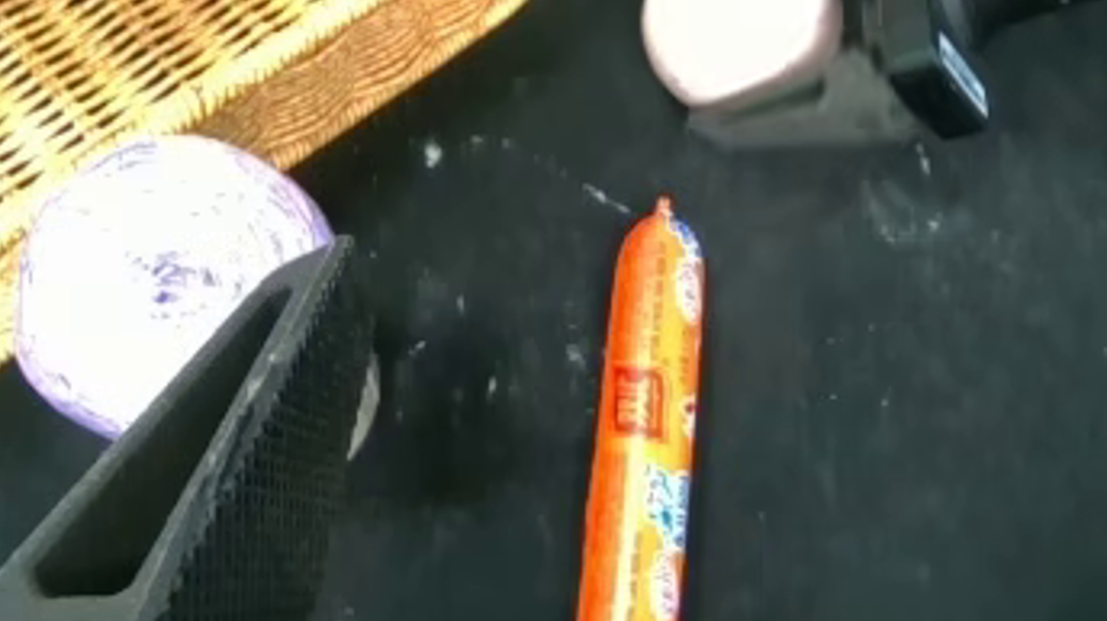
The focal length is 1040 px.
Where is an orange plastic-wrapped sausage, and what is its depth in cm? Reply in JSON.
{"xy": [629, 616], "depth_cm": 29.1}
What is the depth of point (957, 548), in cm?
34.5
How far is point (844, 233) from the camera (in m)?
0.371
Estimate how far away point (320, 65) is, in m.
0.294
